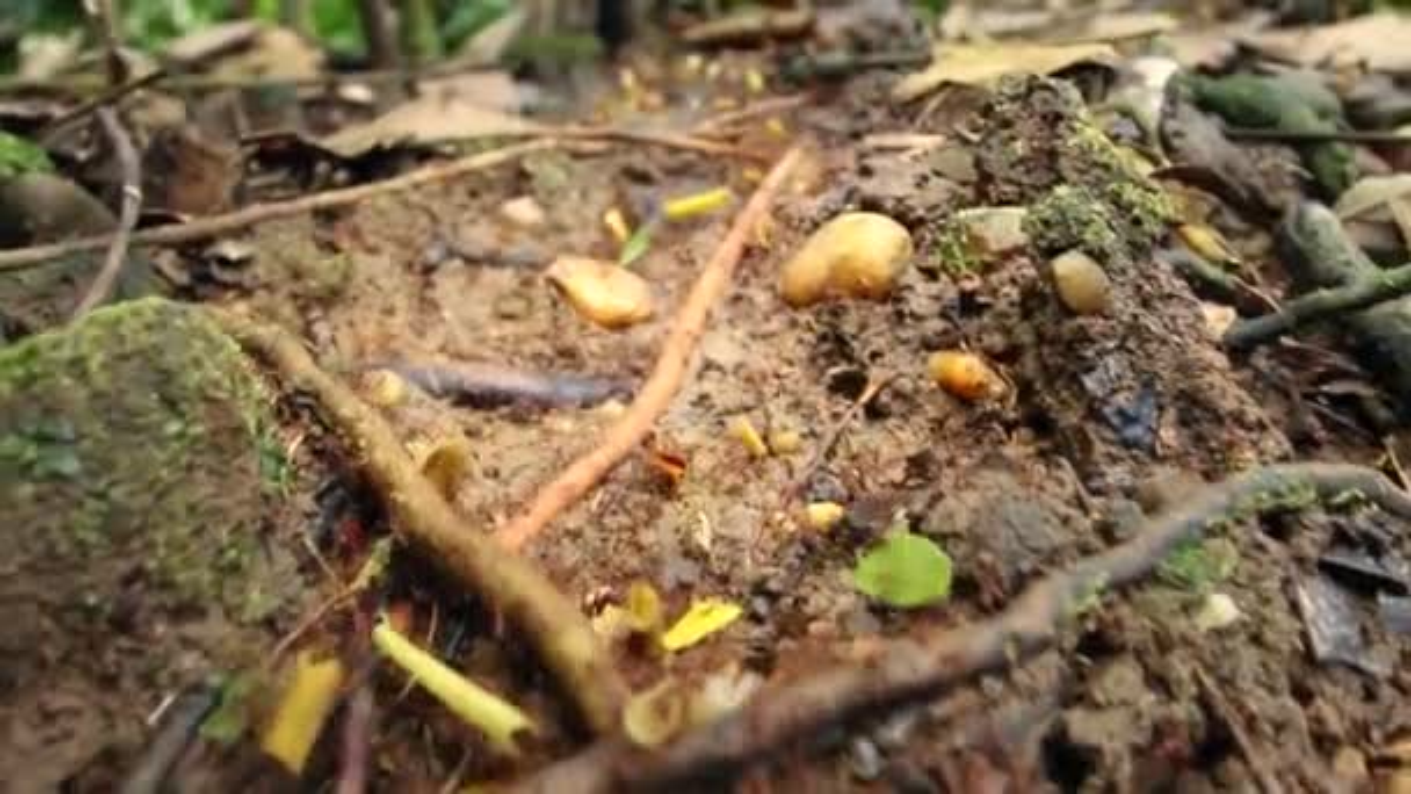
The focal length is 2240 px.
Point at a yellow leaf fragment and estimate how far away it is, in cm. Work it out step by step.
Position in the image: (996, 63)
Edge pixels: (892, 89), (1115, 49)
Apparent span = sqrt((1115 - 892)^2 + (89 - 49)^2) = 227 px
True span: about 6.5 cm
Depth = focal length * true span / apparent span = 2240 * 6.5 / 227 = 64.1 cm
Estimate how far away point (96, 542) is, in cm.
43.9
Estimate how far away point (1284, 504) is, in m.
0.474
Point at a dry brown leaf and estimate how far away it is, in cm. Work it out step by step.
Position in the image: (428, 126)
Edge pixels: (321, 142), (537, 124)
Apparent span = sqrt((537 - 321)^2 + (142 - 124)^2) = 217 px
True span: about 6.3 cm
Depth = focal length * true span / apparent span = 2240 * 6.3 / 217 = 65.0 cm
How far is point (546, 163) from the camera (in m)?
0.646
